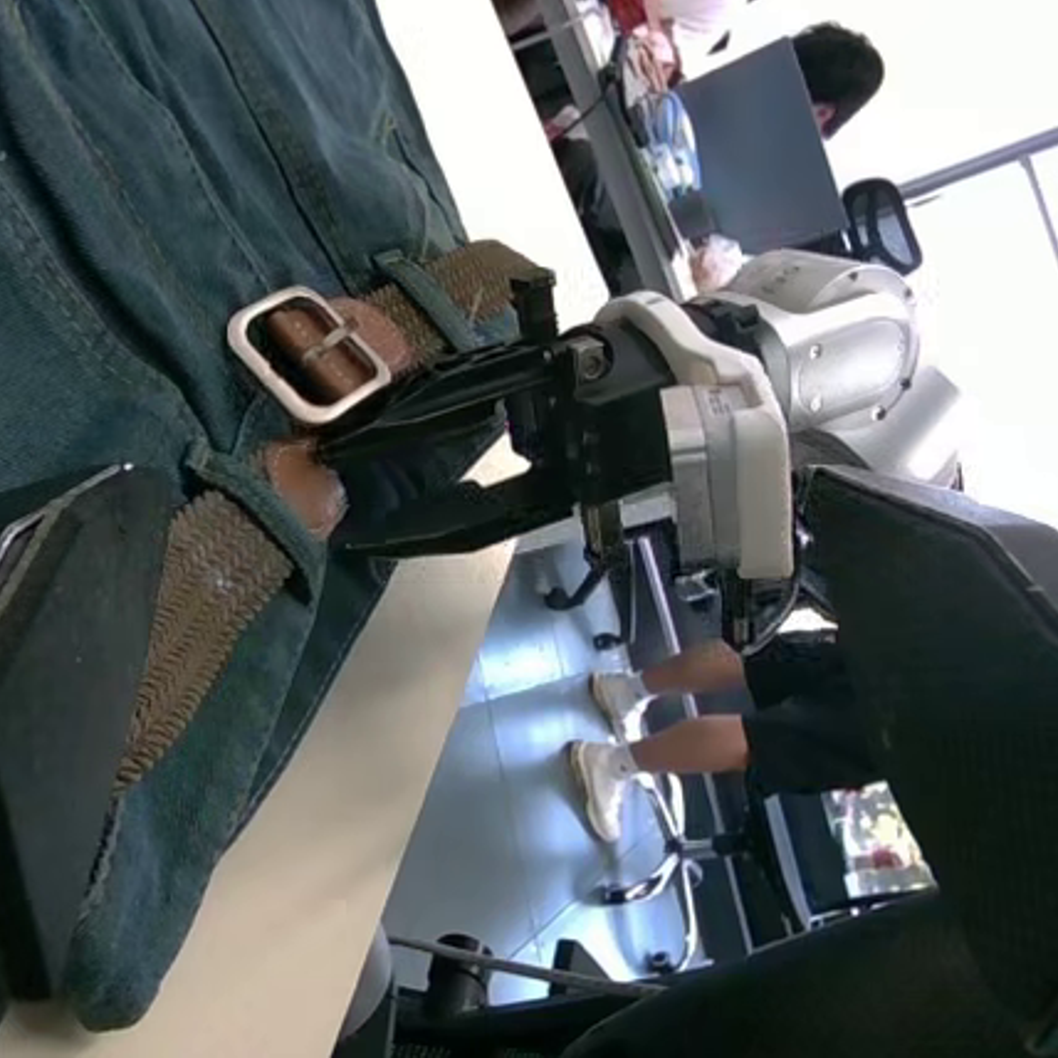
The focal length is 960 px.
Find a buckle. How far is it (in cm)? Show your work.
Pixel: (295, 342)
Edges: (259, 303), (354, 407)
Span in pixels = sqrt((354 - 259)**2 + (407 - 303)**2) = 141 px
Physical span ~ 4.1 cm
Depth = focal length * physical span / span in pixels = 960 * 4.1 / 141 = 27.9 cm
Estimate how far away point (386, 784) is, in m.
0.298
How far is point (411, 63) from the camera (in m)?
0.480
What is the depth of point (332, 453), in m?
0.268
